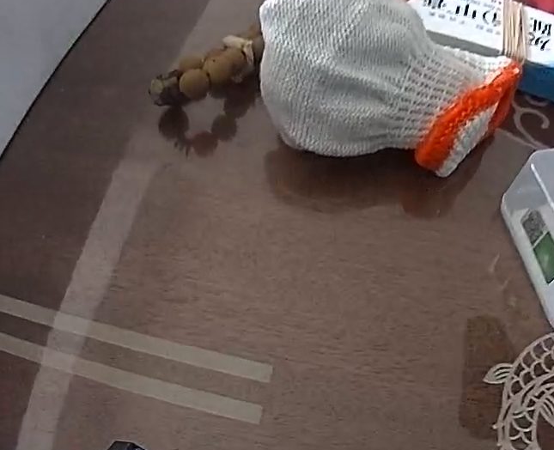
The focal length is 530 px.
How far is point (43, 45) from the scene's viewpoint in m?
0.22

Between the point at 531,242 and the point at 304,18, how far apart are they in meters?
0.11

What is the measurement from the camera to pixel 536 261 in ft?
0.54

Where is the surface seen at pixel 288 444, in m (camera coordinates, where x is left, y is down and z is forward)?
(-0.002, 0.065, 0.147)

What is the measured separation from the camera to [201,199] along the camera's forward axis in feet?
0.64

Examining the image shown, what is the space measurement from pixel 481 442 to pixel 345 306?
0.06 metres

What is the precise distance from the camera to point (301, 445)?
0.15m

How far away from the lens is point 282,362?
0.528ft

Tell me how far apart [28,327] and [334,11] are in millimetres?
147

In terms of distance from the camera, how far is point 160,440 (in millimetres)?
149

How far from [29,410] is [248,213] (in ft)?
0.34

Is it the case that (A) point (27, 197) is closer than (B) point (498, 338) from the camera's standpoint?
No

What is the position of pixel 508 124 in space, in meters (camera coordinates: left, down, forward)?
(-0.099, -0.046, 0.212)

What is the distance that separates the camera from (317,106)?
175mm

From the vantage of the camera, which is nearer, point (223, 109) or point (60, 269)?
point (60, 269)

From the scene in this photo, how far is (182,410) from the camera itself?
0.15 metres
